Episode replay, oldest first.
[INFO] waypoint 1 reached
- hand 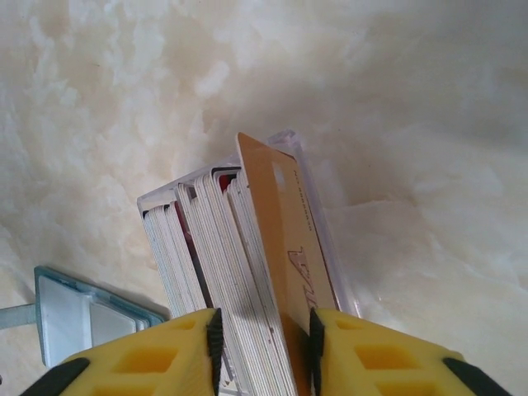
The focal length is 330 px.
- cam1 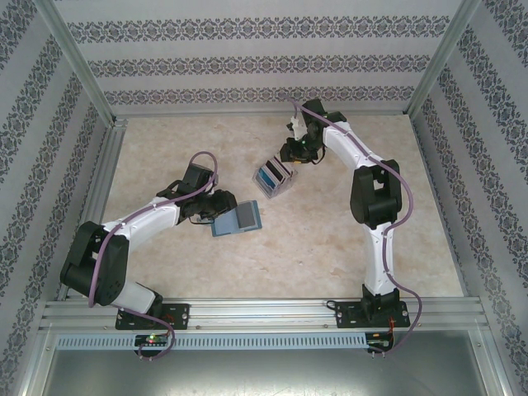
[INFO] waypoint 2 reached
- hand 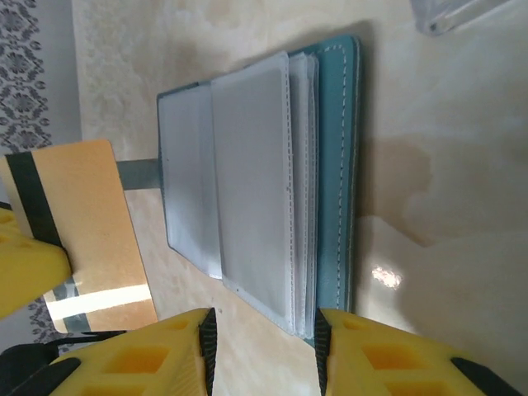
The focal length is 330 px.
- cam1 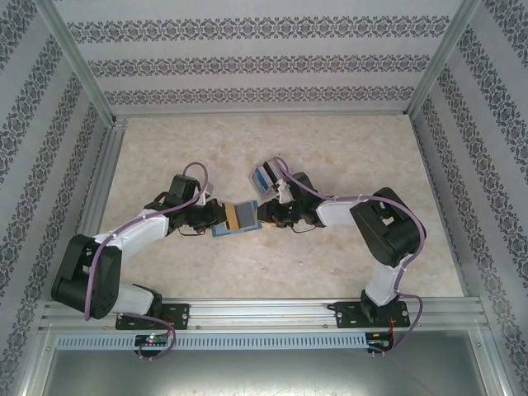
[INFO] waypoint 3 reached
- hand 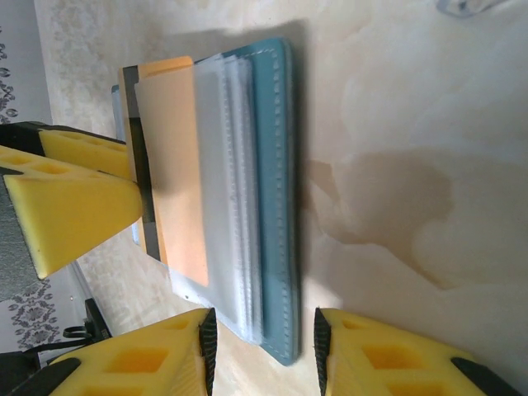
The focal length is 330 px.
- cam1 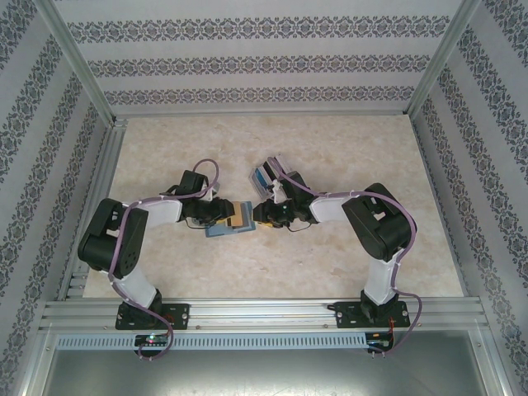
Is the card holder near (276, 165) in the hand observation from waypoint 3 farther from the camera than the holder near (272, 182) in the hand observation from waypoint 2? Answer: No
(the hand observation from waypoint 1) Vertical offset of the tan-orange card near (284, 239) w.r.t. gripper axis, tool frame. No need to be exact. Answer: 18mm up
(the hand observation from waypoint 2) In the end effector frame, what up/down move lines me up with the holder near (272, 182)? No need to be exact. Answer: 29mm up
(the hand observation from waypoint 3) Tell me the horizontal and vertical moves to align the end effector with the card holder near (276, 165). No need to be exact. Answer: 3mm right / 42mm up
